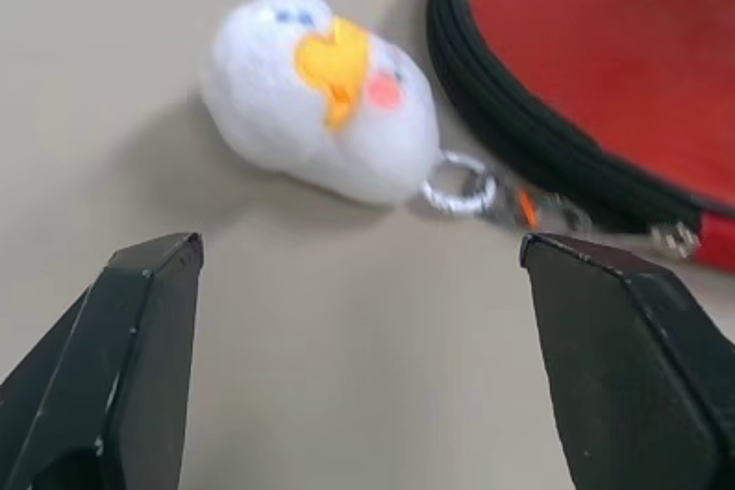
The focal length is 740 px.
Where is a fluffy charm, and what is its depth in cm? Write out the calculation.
Position in the image: (324, 104)
Endpoints: (214, 44), (437, 156)
Size in pixels = √((437 - 214)² + (156 - 44)²) = 250 px
Real size ≈ 6.4 cm
Depth = focal length × real size / size in pixels = 740 × 6.4 / 250 = 18.9 cm
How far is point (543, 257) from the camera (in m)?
0.103
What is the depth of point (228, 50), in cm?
17.8
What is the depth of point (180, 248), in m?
0.092
